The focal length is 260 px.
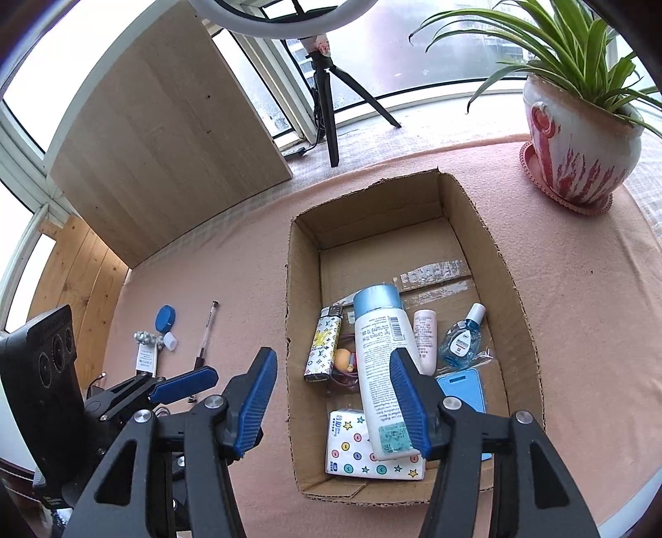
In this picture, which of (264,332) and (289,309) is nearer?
(289,309)

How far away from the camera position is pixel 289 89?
13.84 inches

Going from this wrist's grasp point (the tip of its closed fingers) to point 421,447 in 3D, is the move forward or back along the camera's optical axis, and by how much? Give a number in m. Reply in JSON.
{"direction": "back", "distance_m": 0.064}

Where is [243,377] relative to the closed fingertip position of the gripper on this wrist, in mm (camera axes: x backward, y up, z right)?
(37, 1, -36)

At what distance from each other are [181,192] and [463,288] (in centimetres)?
50.3

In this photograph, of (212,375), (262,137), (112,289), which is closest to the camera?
(212,375)

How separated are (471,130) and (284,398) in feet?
1.544

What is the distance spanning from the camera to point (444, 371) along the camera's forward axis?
18.9 cm

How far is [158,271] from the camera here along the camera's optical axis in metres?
0.479

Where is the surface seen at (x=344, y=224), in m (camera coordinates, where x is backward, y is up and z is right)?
(-0.271, 0.067, 0.013)

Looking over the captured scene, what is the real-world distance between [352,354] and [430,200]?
6.84 inches

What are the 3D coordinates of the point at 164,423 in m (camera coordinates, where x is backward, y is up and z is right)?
(-0.065, -0.048, -0.059)

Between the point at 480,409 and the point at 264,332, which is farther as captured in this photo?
the point at 264,332

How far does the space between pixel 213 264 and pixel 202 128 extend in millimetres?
238

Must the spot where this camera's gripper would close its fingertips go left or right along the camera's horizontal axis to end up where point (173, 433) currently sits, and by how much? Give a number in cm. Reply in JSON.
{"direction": "left", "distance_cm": 5.4}

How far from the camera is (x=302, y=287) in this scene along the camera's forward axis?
23.9 centimetres

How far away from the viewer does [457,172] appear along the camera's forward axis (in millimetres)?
283

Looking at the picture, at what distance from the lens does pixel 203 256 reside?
16.27 inches

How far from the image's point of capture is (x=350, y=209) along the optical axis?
10.06 inches

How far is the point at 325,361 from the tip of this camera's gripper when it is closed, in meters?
0.070

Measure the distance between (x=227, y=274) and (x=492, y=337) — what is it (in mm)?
350

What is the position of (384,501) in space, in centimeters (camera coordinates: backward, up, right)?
(-11.4, -13.3, 3.2)

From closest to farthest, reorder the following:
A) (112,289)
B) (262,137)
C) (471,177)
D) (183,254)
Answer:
(471,177) → (262,137) → (183,254) → (112,289)

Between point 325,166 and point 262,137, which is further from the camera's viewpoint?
point 325,166

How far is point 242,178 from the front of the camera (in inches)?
16.19

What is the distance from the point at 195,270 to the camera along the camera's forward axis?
406 millimetres

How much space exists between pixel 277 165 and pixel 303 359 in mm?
337
